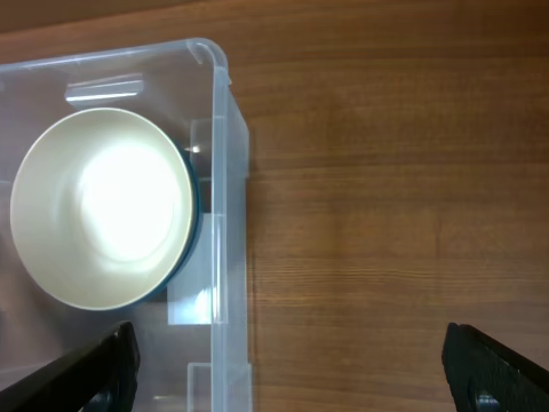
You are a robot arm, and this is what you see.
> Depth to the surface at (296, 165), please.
421 mm
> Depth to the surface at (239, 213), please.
400 mm
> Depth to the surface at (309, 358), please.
385 mm
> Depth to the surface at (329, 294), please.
390 mm
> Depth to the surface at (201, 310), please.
415 mm
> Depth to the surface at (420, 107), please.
400 mm
